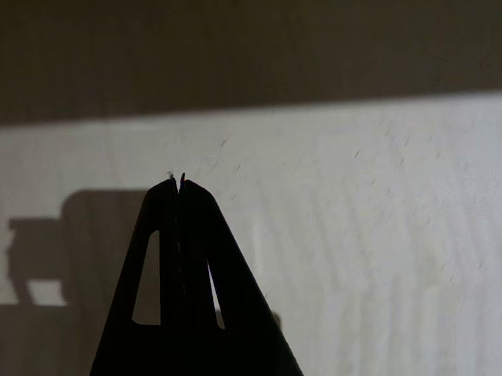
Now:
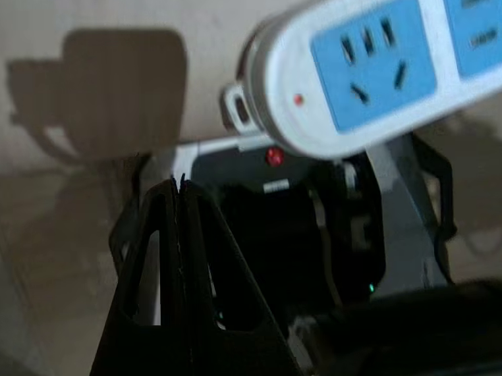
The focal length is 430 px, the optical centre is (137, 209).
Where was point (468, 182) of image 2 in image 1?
out of view
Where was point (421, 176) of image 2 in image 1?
out of view
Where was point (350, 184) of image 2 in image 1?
out of view
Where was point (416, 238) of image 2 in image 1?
out of view
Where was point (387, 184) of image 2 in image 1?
out of view
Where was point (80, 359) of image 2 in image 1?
out of view
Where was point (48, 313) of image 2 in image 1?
out of view
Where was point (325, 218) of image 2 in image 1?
out of view
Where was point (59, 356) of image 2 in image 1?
out of view
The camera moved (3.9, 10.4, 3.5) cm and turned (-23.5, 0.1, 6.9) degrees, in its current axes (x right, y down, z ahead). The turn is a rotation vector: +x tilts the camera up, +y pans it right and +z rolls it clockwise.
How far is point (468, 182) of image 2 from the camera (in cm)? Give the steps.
Same point in image 1: out of view, so can't triangulate
Depth by eye ≈ 84.1 cm
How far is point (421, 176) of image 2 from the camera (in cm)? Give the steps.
Same point in image 1: out of view, so can't triangulate
Depth by eye ≈ 65.9 cm
